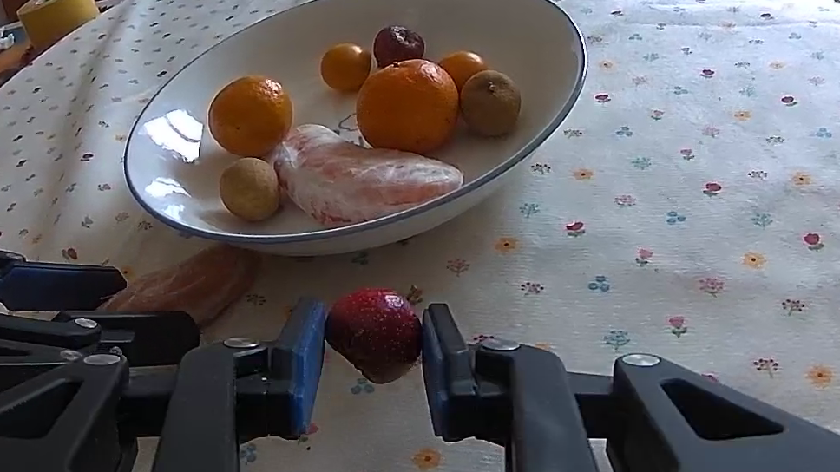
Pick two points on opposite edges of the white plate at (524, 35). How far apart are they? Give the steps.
True span ≈ 19.0 cm
Edges: (128, 183), (585, 57)
Span in the image = √((585 - 128)² + (183 - 57)²) = 474 px
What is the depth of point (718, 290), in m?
0.184
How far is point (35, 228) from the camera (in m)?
0.312
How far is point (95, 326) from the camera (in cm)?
16.5
